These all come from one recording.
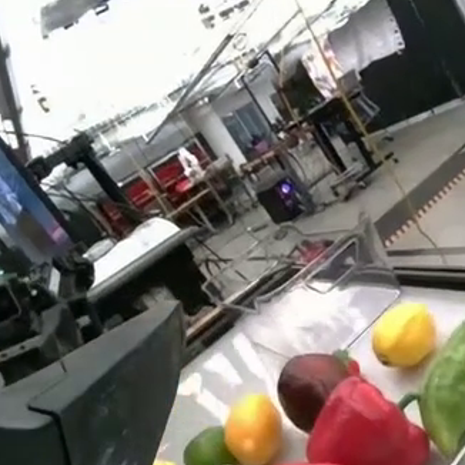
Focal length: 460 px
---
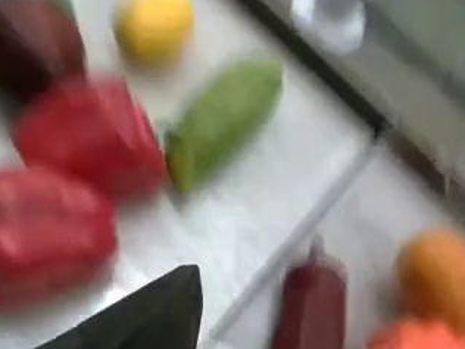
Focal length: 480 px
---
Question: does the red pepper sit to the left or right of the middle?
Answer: Left.

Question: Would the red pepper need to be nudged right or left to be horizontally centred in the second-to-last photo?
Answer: Left.

